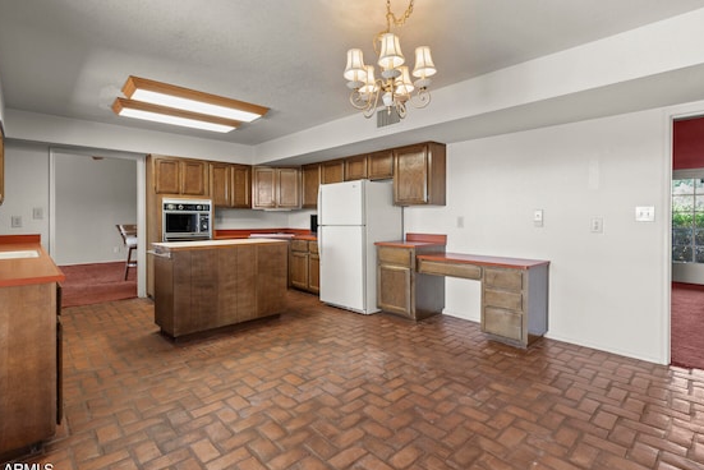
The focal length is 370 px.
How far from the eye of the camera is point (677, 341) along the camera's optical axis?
10.8 feet

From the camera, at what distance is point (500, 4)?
198cm

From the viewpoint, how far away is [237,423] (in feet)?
7.09

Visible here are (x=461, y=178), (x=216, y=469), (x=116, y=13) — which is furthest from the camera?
(x=461, y=178)

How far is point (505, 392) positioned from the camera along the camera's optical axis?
95.3 inches

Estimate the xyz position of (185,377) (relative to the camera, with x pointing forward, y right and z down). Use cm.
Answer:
(278, -119, 102)

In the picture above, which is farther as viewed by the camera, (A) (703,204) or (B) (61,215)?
(B) (61,215)

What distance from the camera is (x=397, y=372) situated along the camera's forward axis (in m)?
2.77

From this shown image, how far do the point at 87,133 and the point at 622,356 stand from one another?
20.2 feet

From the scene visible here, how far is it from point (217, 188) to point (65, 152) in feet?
6.05

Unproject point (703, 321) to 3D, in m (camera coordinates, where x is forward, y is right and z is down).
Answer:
(3.89, 3.90, 0.95)

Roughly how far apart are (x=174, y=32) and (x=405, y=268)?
2.95 metres

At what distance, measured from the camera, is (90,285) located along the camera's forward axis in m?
6.36

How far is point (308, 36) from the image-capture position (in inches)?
95.5

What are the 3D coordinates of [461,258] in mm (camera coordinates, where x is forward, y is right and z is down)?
(3733, 1138, 239)

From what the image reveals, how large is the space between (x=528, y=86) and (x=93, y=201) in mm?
9297

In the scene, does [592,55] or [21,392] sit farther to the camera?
[592,55]

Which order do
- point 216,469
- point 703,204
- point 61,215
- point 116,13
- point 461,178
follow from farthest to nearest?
point 61,215, point 703,204, point 461,178, point 116,13, point 216,469

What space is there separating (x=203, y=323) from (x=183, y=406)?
1.36 m

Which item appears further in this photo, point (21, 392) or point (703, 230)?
point (703, 230)

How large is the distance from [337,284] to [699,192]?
610 centimetres

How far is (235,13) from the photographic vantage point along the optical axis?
2.17 metres

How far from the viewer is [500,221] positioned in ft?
12.6
